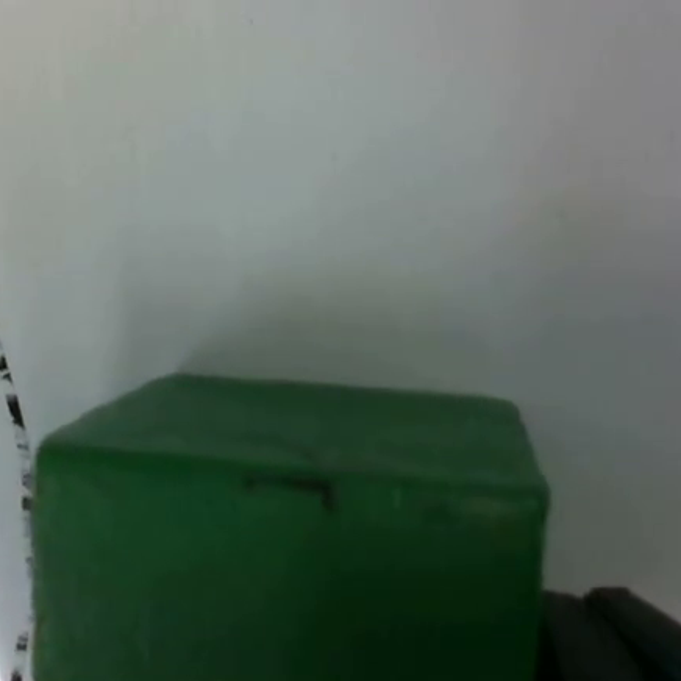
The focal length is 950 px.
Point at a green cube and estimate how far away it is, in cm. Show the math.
Position in the image: (286, 569)
Edges: (36, 562), (541, 562)
Apparent size = 541 - 36 = 505 px
Actual size ≈ 4.9 cm
Depth = focal length * actual size / apparent size = 950 * 4.9 / 505 = 9.2 cm
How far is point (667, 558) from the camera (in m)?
0.129
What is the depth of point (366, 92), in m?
0.130
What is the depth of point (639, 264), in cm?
12.4
